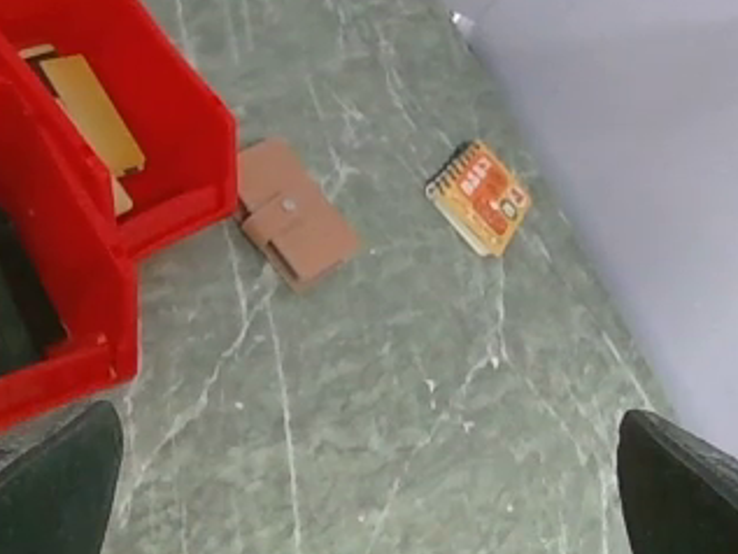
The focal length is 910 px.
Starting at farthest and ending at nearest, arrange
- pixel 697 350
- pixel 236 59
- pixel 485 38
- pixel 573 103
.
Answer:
pixel 485 38 → pixel 573 103 → pixel 697 350 → pixel 236 59

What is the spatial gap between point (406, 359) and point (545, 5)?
45.0 cm

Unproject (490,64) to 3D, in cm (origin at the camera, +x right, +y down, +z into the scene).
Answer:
(13.2, -23.1, 99.7)

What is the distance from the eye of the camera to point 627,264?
907 millimetres

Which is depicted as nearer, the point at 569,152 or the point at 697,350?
the point at 697,350

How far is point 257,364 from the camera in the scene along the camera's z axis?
603 millimetres

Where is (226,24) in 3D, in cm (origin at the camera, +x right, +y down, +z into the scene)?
(-11.6, -20.6, 75.3)

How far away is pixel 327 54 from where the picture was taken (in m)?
0.809

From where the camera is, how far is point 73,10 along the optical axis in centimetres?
59.9

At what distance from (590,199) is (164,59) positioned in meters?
0.494

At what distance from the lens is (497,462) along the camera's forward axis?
2.243 feet

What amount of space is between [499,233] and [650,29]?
25.0 cm

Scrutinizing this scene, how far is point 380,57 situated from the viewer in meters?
0.853

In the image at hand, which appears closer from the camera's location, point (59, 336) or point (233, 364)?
point (59, 336)

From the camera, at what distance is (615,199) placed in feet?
2.976

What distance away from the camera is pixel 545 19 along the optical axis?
0.939 m

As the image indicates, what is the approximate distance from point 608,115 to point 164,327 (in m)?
0.526

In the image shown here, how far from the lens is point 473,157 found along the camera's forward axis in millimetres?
838

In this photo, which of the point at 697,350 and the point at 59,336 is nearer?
the point at 59,336

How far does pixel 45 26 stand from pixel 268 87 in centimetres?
19.6

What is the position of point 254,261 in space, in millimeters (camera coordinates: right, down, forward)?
(-80, -10, 645)

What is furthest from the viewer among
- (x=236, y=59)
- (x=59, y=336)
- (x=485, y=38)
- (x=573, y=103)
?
(x=485, y=38)

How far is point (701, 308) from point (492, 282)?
0.724 feet
